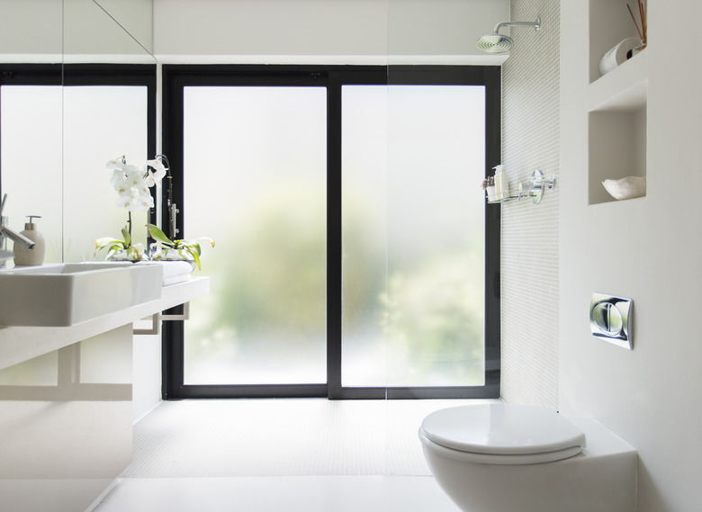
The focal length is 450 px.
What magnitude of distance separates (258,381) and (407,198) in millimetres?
1766

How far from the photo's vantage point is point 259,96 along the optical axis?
121 inches

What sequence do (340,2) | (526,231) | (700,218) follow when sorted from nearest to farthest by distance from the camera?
1. (700,218)
2. (526,231)
3. (340,2)

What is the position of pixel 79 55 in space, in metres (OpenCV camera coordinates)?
(-1.27, -0.94, 2.12)

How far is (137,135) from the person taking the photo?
2736 millimetres

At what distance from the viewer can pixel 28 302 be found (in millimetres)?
1152

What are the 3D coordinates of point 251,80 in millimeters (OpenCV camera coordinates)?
(-670, -1182, 3051)

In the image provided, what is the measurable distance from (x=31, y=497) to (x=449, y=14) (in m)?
2.34

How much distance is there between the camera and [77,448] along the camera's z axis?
1.69 metres

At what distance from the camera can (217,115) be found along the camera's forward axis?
3.08 metres

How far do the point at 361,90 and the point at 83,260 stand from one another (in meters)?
1.97

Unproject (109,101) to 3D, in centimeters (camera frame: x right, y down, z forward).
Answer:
(-128, -82, 240)

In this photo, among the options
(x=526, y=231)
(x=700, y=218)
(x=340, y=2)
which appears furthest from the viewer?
(x=340, y=2)

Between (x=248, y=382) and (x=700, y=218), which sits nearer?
(x=700, y=218)

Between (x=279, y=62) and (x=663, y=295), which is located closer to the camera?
(x=663, y=295)

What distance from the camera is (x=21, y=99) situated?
5.42 feet

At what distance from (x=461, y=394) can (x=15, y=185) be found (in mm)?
1907

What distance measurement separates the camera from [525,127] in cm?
192

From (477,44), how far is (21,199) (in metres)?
1.88

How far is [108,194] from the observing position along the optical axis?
235cm

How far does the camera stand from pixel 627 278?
1390mm

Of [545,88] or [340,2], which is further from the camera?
[340,2]

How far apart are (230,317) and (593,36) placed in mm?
2526
